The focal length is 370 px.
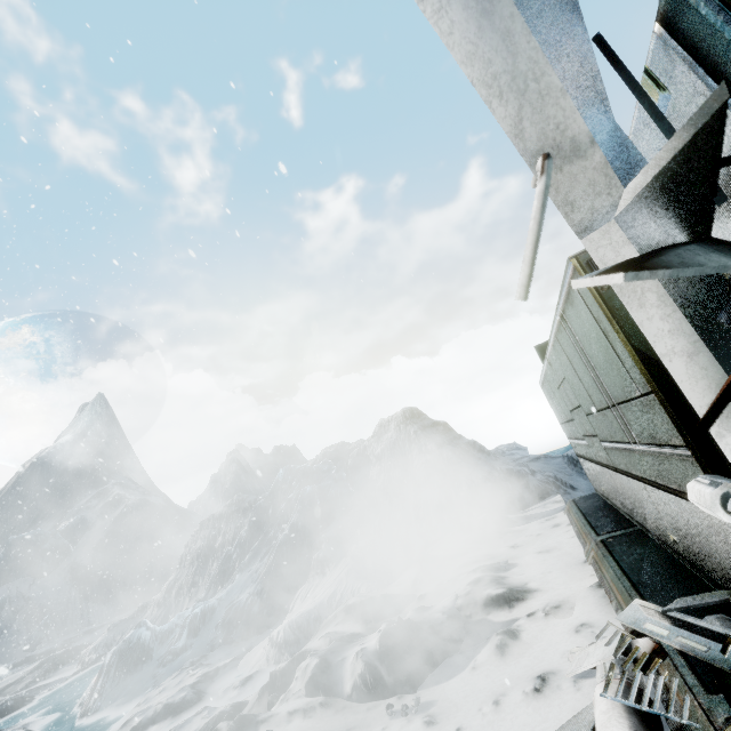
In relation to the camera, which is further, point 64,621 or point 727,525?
point 64,621

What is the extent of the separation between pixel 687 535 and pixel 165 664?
13.1 metres

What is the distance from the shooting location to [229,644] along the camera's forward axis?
10.5 m

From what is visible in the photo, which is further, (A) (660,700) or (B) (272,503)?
(B) (272,503)

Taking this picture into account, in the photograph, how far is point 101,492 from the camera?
46281mm

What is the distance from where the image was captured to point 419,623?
4.99 meters

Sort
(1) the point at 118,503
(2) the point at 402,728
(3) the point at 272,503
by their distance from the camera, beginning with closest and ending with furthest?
(2) the point at 402,728, (3) the point at 272,503, (1) the point at 118,503

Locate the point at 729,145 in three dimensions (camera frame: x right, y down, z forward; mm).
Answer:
(1148, -694, 1153)

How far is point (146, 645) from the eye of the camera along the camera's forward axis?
10805 millimetres

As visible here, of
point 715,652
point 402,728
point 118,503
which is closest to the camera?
point 715,652

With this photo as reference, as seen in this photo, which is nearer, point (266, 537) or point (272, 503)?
point (266, 537)

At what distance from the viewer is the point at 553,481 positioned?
1164 cm

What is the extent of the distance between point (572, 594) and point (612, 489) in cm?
210

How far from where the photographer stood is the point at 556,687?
2.92 m

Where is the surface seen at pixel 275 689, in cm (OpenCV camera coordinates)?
(-138, 499, 564)

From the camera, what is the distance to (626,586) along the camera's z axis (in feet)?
11.8

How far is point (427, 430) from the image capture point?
14.9 m

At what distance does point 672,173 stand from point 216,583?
17778 mm

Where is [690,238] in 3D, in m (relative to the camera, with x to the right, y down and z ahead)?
(1.08, -0.42, 1.22)

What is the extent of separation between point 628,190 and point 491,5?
0.49 m

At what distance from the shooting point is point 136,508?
40500 millimetres

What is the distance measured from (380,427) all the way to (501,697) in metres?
14.0

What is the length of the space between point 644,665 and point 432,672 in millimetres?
2395
